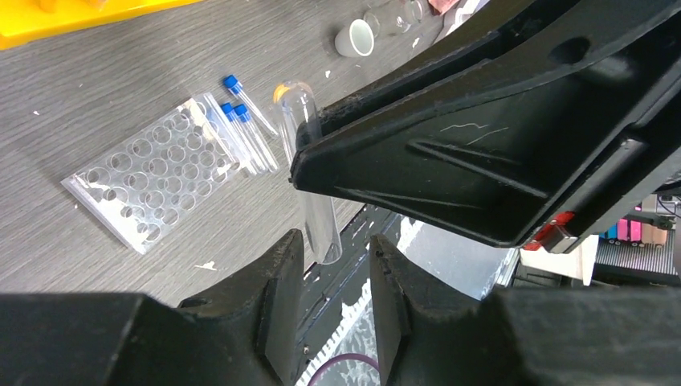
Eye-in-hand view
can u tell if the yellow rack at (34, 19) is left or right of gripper left
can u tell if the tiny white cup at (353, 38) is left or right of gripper right
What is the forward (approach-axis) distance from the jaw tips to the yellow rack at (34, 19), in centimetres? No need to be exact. 16
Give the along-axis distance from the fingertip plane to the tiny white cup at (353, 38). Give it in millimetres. 364
